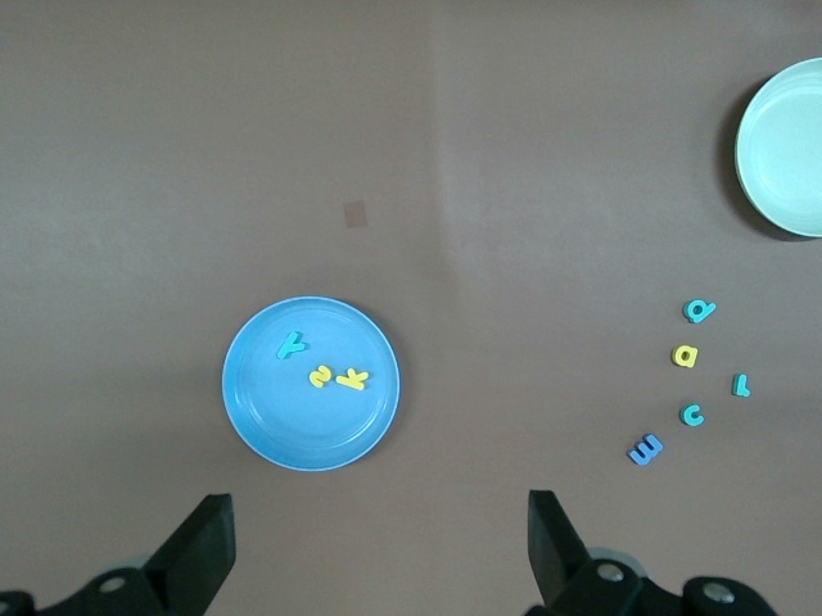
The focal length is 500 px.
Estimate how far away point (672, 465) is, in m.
0.596
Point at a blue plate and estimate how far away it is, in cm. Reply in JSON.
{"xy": [306, 420], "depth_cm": 57.8}
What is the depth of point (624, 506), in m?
0.598
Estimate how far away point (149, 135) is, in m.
0.556
